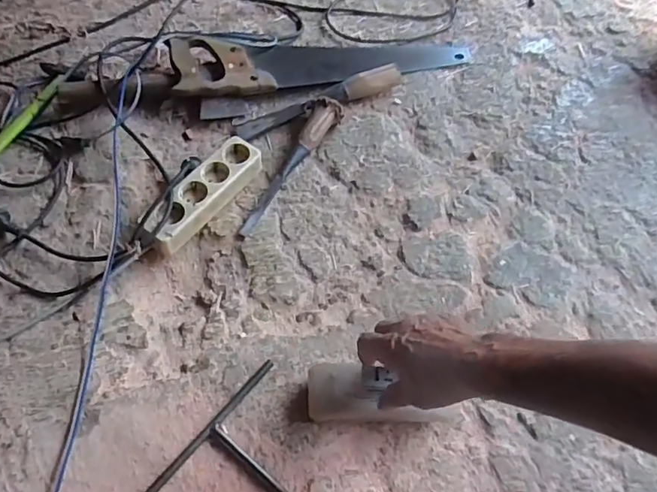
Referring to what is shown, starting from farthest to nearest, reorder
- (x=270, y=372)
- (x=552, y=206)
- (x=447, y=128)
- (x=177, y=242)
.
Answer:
(x=447, y=128), (x=552, y=206), (x=177, y=242), (x=270, y=372)

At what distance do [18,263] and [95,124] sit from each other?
258 mm

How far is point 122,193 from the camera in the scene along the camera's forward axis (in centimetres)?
73.1

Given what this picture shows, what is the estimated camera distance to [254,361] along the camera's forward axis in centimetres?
61.2

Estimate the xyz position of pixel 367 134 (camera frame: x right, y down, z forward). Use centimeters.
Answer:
(5.9, -17.4, 82.2)

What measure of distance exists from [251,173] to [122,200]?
19.0 cm

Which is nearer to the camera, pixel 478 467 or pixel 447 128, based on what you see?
pixel 478 467

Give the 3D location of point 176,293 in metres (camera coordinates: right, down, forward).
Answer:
(-0.204, 0.063, 0.674)

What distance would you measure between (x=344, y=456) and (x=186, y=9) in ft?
2.75

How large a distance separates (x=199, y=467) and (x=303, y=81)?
594 mm

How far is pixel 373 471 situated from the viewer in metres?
0.57

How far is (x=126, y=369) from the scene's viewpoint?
23.06 inches

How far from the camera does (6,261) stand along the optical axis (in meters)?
0.65

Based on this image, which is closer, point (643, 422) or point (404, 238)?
point (643, 422)

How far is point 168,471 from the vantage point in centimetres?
53.0

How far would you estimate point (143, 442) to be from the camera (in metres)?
0.54

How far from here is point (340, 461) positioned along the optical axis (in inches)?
22.28

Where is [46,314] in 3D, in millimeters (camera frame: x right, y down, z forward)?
(-349, 85, 610)

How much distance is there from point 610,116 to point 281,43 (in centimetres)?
55.6

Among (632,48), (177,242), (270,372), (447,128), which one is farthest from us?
(632,48)

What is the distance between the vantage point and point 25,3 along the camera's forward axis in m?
0.95

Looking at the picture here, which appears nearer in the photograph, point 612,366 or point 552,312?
point 612,366

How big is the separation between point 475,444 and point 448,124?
485 mm
